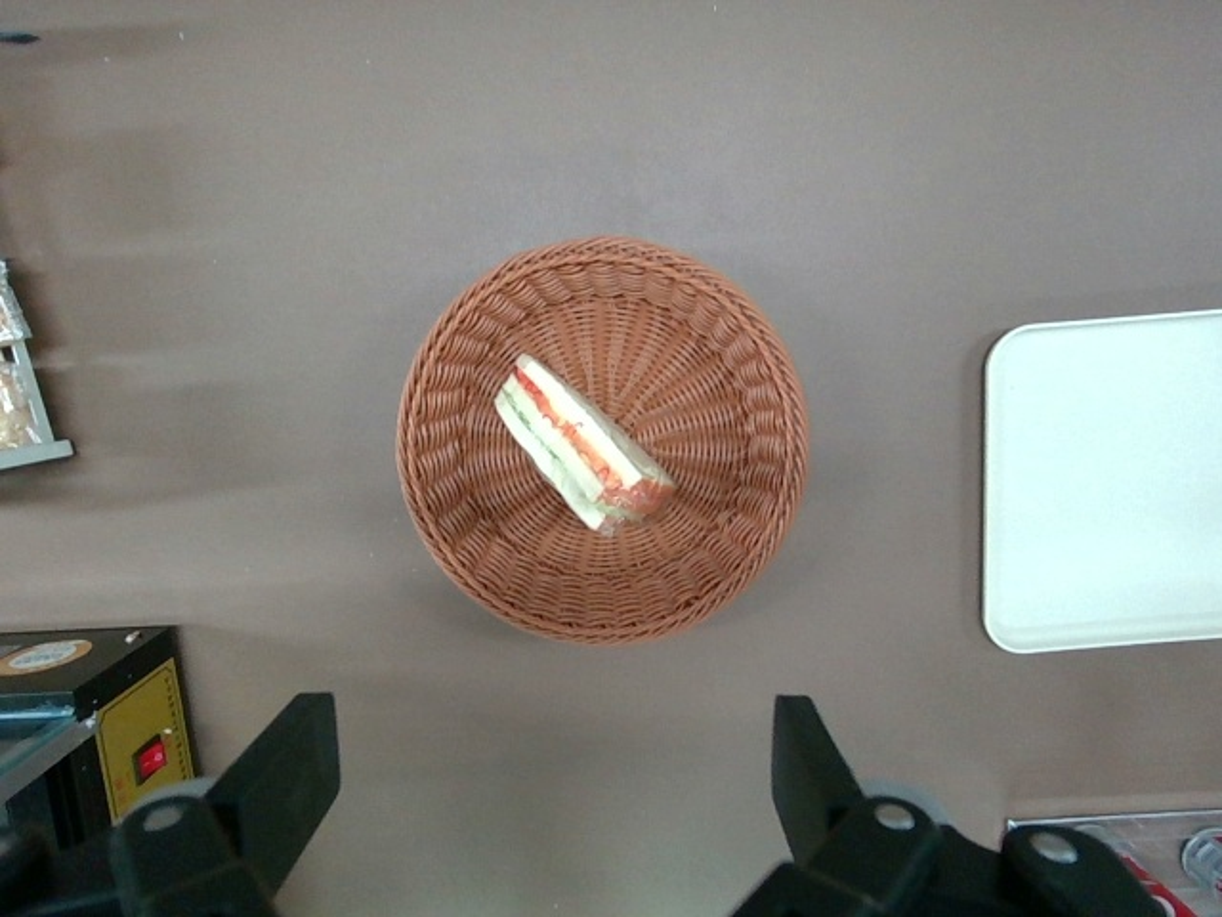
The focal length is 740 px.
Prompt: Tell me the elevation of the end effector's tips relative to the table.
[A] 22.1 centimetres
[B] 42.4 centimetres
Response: B

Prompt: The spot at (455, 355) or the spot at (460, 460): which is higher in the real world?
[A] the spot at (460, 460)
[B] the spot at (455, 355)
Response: B

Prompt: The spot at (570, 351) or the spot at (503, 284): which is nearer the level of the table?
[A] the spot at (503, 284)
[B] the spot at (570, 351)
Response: B

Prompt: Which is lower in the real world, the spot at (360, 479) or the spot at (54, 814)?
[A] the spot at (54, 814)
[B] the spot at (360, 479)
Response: B

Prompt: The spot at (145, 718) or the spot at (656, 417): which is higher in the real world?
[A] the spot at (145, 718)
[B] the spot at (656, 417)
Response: A

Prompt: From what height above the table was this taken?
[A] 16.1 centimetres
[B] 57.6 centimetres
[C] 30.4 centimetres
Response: B

